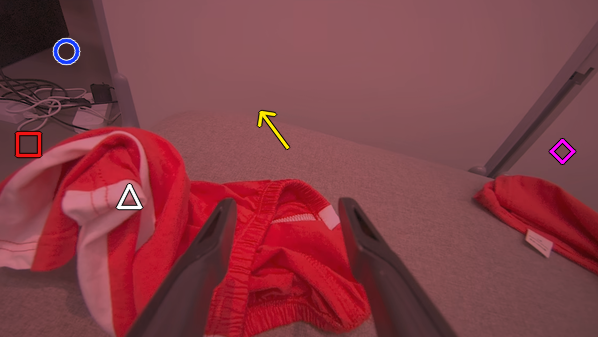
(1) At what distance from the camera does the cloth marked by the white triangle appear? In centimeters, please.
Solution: About 11.8 cm.
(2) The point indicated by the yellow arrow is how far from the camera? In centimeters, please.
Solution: Its depth is about 61.9 cm.
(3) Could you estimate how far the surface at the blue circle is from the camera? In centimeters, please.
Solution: Roughly 126.5 cm.
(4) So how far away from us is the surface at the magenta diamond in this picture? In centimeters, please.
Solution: Maybe 56.3 cm.
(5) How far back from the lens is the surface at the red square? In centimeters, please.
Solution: 82.3 cm or so.
